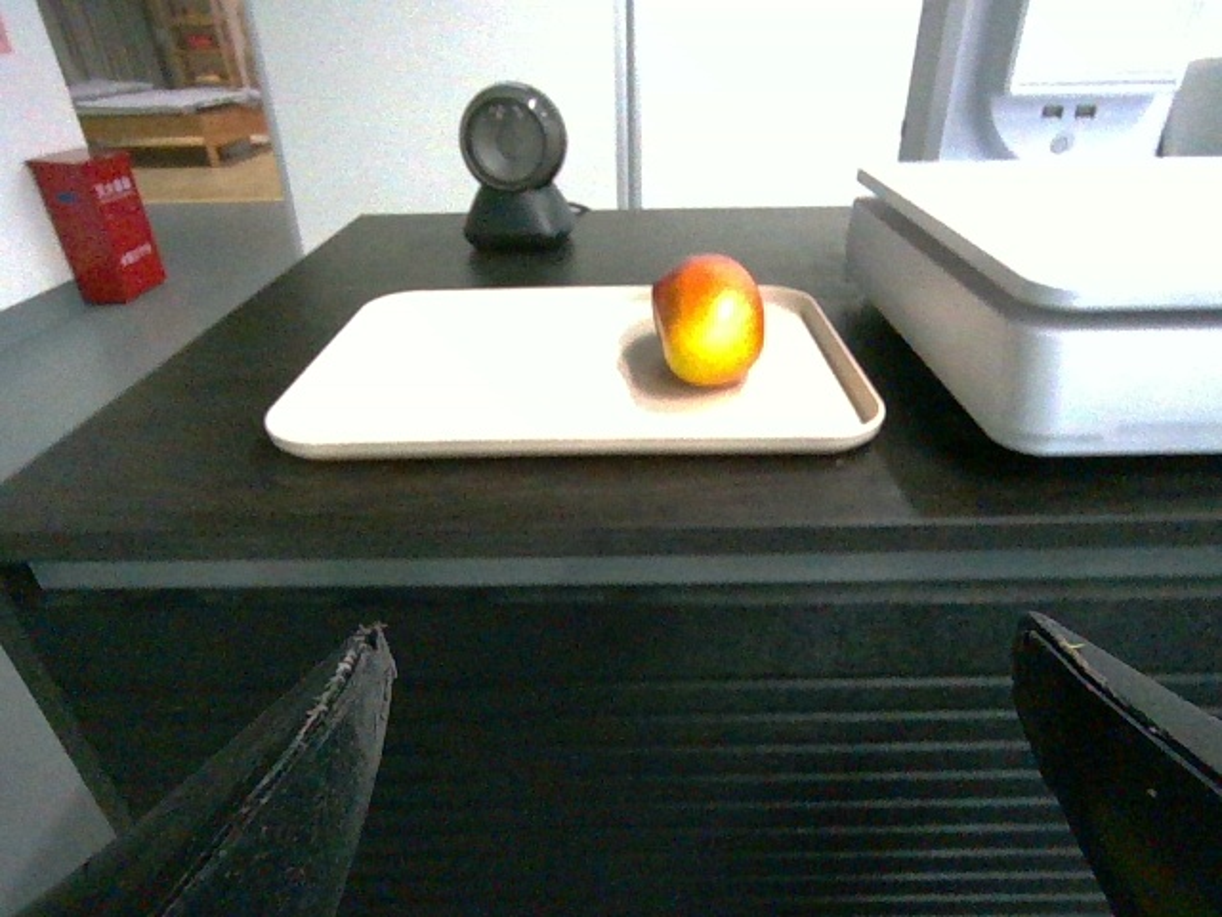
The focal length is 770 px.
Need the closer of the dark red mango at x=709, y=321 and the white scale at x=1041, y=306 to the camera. The white scale.
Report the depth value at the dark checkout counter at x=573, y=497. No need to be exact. Roughly 34 cm.
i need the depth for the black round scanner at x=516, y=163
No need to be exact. Roughly 67 cm.
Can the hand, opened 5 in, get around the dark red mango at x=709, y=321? Yes.
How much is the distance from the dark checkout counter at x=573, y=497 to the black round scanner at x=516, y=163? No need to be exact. Roughly 44 cm.
